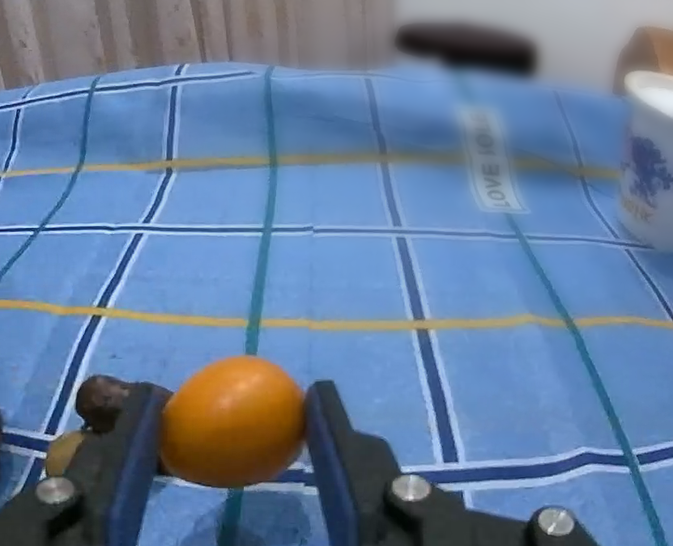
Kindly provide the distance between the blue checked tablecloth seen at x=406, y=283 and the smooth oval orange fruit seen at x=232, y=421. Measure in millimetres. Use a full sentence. The distance from the blue checked tablecloth seen at x=406, y=283 to the smooth oval orange fruit seen at x=232, y=421 is 155 mm.
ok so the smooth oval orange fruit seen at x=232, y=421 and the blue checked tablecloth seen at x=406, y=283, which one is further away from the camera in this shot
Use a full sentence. Of the smooth oval orange fruit seen at x=232, y=421 and the blue checked tablecloth seen at x=406, y=283, the one sitting further away is the blue checked tablecloth.
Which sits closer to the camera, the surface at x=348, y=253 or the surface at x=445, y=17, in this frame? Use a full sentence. Comparing the surface at x=348, y=253 and the surface at x=445, y=17, the smaller distance from the camera belongs to the surface at x=348, y=253.
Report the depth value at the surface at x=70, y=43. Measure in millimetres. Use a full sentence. The distance between the lens and the surface at x=70, y=43 is 1060 mm.
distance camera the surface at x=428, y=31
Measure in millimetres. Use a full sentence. The z-distance from the camera to the surface at x=428, y=31 is 1932 mm.
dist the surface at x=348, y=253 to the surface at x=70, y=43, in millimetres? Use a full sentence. The estimated distance from the surface at x=70, y=43 to the surface at x=348, y=253 is 1202 mm.
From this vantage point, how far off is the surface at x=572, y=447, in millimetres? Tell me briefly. The depth of the surface at x=572, y=447 is 166 mm.
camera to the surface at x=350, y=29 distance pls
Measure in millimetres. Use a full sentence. The z-distance from the camera to the surface at x=350, y=29 is 2078 mm.
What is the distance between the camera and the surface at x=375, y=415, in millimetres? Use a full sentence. From the viewpoint of this photo, the surface at x=375, y=415 is 182 mm away.
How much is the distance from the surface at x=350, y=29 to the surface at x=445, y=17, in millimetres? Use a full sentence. A straight line from the surface at x=350, y=29 to the surface at x=445, y=17 would be 571 mm long.
